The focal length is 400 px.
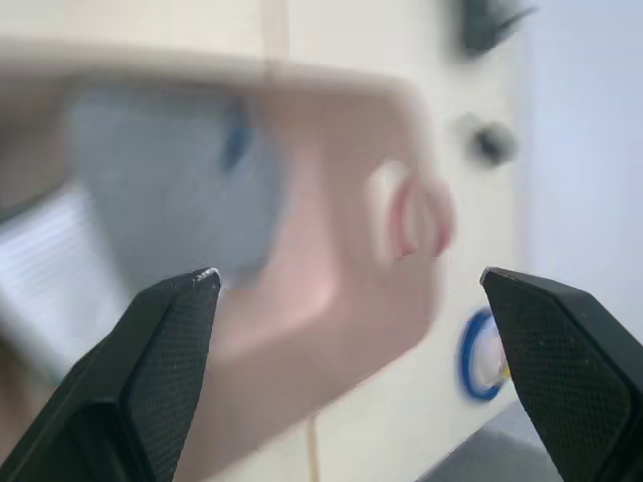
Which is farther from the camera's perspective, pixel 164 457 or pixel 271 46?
pixel 271 46

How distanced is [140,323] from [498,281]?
0.08 metres

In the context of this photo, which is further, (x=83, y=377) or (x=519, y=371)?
(x=519, y=371)

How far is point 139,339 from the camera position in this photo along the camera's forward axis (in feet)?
0.21

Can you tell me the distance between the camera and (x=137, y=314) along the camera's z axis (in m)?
0.07

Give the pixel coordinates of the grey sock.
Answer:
[162,192]

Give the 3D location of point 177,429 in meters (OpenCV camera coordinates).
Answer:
(-0.026, 0.035, 0.072)

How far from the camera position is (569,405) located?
69 mm

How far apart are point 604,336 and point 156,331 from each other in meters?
0.07

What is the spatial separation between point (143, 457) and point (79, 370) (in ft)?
0.06

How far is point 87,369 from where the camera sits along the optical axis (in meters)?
0.06

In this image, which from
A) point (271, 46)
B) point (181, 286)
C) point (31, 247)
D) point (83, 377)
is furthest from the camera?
point (271, 46)

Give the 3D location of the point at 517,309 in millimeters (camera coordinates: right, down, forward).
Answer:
(43, 15, 85)

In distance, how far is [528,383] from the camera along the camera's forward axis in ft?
0.27

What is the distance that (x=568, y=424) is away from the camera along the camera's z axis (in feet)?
0.23

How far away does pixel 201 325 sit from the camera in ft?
0.29

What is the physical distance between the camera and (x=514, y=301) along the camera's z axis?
8.6 centimetres
